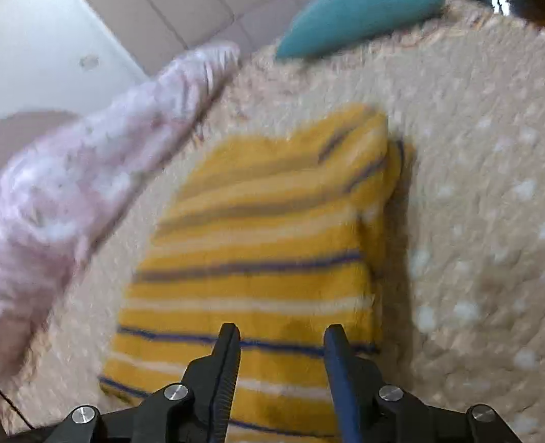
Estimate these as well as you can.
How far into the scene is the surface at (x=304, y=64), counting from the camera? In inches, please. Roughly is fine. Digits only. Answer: 28
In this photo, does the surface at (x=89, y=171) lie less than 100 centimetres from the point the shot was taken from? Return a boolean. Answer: true
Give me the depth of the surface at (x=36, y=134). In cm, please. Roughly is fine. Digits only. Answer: 128
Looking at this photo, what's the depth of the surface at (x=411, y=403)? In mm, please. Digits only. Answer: 65
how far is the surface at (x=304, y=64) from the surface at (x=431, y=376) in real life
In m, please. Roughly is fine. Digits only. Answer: 0.76
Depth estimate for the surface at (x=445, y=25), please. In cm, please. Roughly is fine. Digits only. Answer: 45
